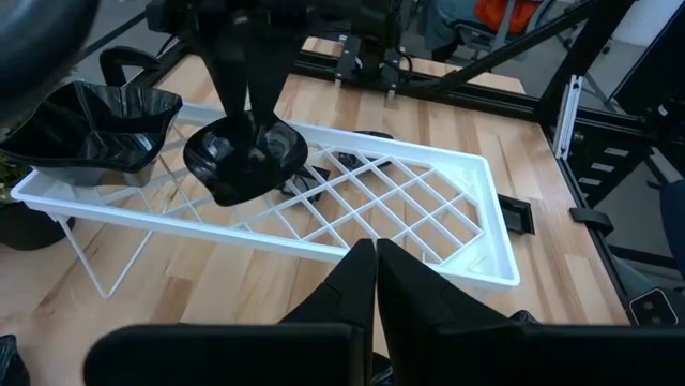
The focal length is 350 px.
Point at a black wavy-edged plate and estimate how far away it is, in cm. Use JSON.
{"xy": [241, 157], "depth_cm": 25.3}
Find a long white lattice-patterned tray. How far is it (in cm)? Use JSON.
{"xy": [453, 210], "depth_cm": 29.0}
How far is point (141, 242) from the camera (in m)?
0.385
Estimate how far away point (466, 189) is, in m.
0.308
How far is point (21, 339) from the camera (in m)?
0.306
